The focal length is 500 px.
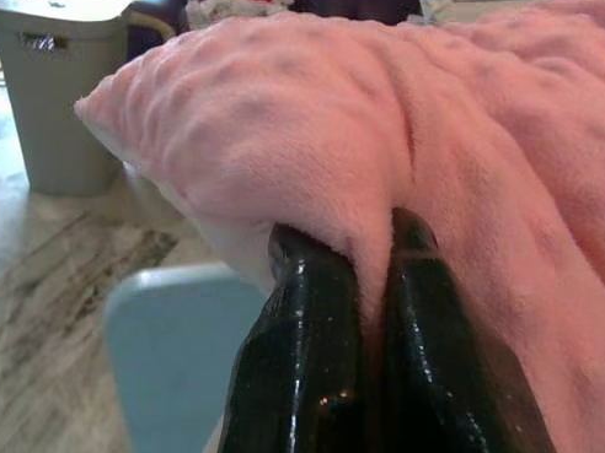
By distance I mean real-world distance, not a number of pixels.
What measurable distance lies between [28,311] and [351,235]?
1236 millimetres

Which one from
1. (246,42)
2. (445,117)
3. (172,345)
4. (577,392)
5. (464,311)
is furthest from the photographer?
(172,345)

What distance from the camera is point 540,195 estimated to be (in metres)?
0.11

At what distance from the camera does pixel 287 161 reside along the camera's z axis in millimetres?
85

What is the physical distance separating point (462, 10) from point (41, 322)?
1.05 meters

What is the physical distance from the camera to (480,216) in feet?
0.33

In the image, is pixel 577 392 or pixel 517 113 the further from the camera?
pixel 517 113

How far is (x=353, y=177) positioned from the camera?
81mm

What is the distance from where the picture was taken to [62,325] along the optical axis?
1.12m

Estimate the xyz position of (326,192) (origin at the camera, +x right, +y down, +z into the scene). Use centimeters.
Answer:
(0.4, -0.6, 7.9)

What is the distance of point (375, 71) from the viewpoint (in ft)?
0.39

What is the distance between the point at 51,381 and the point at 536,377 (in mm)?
1092

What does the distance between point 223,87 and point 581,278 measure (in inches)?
3.50

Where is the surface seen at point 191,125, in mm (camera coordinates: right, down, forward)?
(-26, -24, 118)

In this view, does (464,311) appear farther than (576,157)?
No

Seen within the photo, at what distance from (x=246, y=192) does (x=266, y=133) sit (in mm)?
12

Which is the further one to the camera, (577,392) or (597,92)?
(597,92)

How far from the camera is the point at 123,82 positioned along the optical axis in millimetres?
184

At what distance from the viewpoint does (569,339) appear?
0.09 meters

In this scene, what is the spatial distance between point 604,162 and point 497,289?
49mm

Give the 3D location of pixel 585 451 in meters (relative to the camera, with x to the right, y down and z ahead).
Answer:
(0.049, 0.039, 0.086)

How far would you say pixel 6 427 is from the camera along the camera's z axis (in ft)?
3.03

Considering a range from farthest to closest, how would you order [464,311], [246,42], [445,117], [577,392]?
[246,42], [445,117], [577,392], [464,311]
